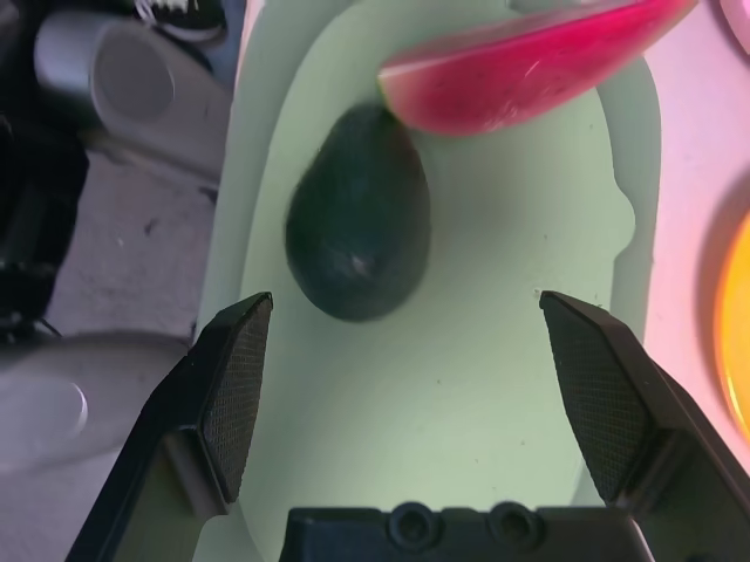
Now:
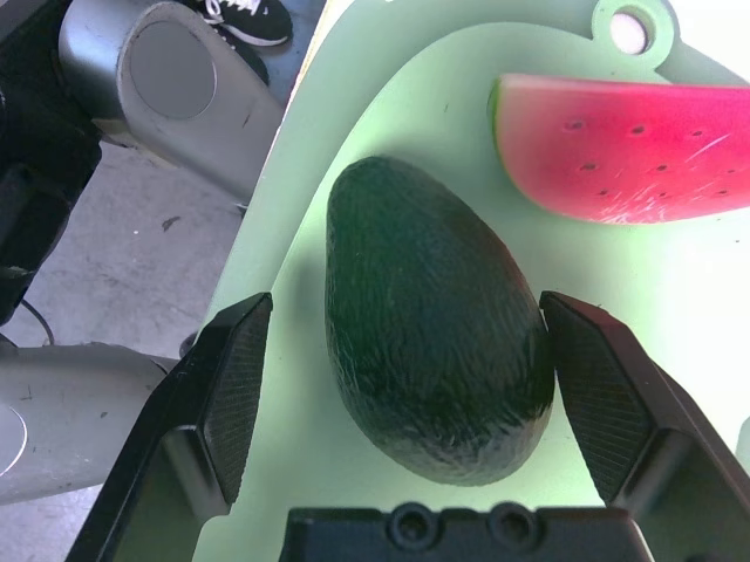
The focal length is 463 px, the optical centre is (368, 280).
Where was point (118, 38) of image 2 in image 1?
[85, 59]
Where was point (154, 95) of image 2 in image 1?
[124, 103]
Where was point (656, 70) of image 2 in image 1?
[511, 6]
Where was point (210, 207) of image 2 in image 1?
[185, 205]
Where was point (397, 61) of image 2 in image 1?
[313, 37]
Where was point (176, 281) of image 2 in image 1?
[169, 280]
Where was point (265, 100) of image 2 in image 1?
[215, 88]
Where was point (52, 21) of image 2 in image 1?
[25, 56]
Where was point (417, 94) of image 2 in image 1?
[333, 59]
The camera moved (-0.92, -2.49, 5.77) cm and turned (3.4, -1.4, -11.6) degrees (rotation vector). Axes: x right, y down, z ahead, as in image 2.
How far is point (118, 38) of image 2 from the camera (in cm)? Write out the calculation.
In image 1: (85, 59)
Lens distortion: small
With the camera's turn undone = (85, 59) rotated by (-3.4, 1.4, 11.6) degrees = (153, 46)
Parallax in x = 153 - 118 = 35 px
Pixels from centre = 153 - 368 = -215 px
Depth = (focal length * move right - pixels from centre * move ahead) / parallax = (463 * (-0.92) - (-215) * 5.77) / 35 = (-425.96 - (-1240.55)) / 35 = 814.59 / 35 = 23.3 cm
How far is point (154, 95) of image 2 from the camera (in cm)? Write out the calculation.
In image 1: (124, 103)
Lens distortion: small
With the camera's turn undone = (124, 103) rotated by (-3.4, 1.4, 11.6) degrees = (180, 93)
Parallax in x = 180 - 154 = 26 px
Pixels from centre = 180 - 368 = -188 px
Depth = (focal length * move right - pixels from centre * move ahead) / parallax = (463 * (-0.92) - (-188) * 5.77) / 26 = (-425.96 - (-1084.76)) / 26 = 658.8 / 26 = 25.3 cm
